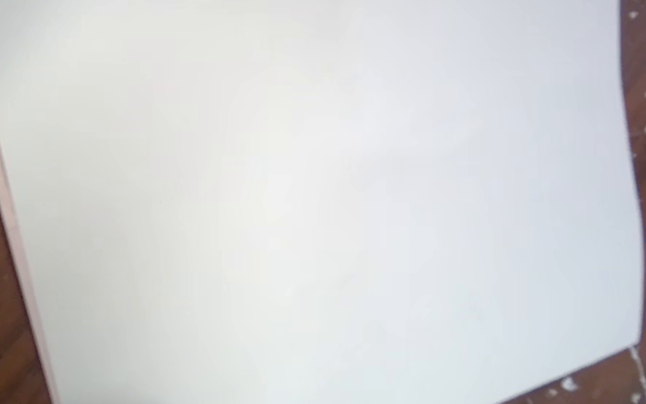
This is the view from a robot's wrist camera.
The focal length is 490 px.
viewer distance to pixel (609, 375) - 7 inches
pixel (618, 179) camera distance - 6 inches
more remote of pixel (503, 350) and pixel (343, 83) - pixel (503, 350)
depth of pixel (565, 11) - 6 inches
sensor-to-pixel (288, 218) distance - 4 inches
range to pixel (95, 136) - 3 inches
